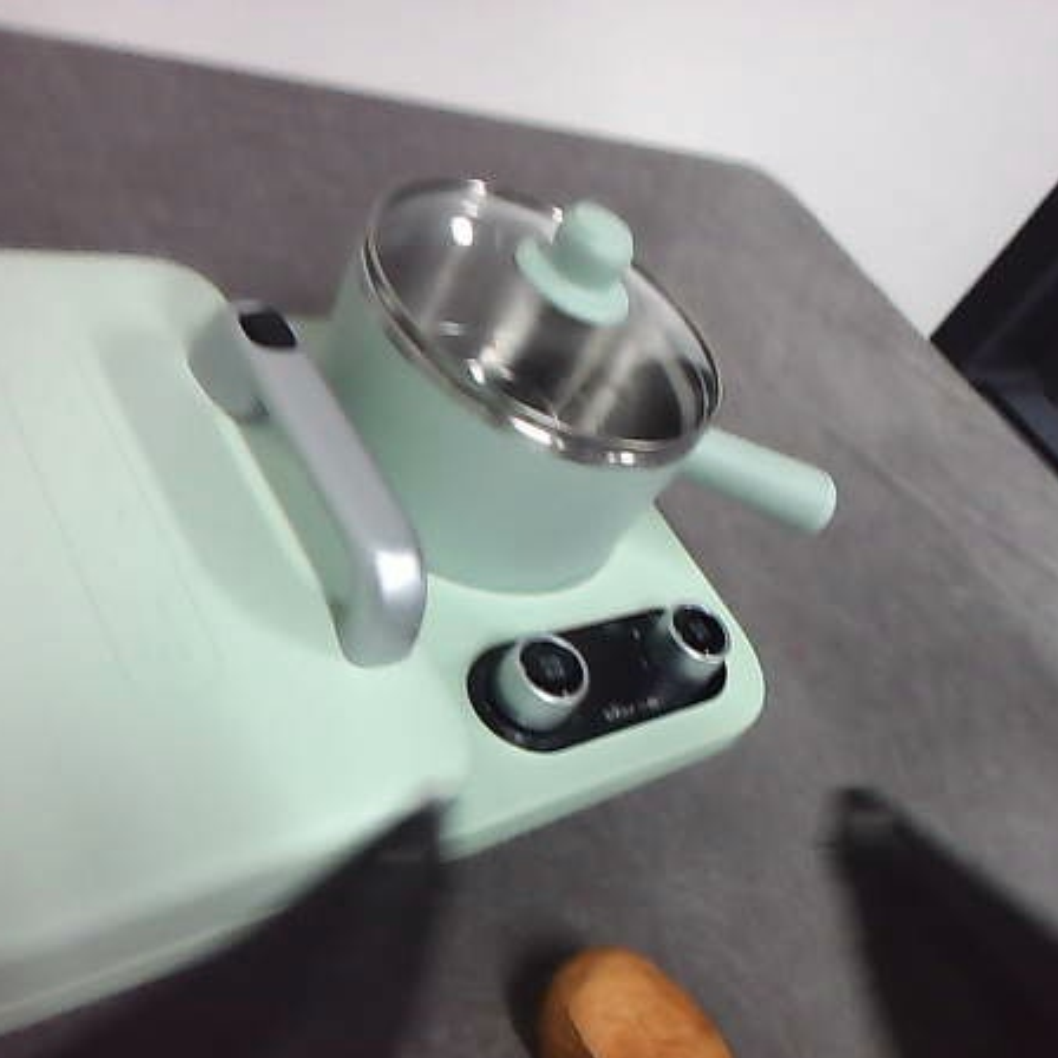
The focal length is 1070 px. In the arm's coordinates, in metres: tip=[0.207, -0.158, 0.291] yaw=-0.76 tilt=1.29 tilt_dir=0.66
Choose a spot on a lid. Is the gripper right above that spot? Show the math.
Lid: at (520, 301)
Where the gripper would land: below the picture
Offset right in the picture ≈ -0.008 m
Offset up in the picture ≈ 0.304 m
Picture right, in the arm's axes = (cos(yaw), sin(yaw)) = (cos(-0.76), sin(-0.76)) = (0.725, -0.689)
Picture up, in the arm's axes = (-sin(yaw), cos(yaw)) = (0.689, 0.725)
Move = offset right * picture right + offset up * picture up = -0.008 * (0.725, -0.689) + 0.304 * (0.689, 0.725) = (0.204, 0.226) m
Goal = tip + move = (0.207, -0.158) + (0.204, 0.226) = (0.411, 0.068) m
Length of the move = sqrt(0.204^2 + 0.226^2) = 0.304 m
Lined up (within 0.02 m)? 0.304 >= 0.02, so no
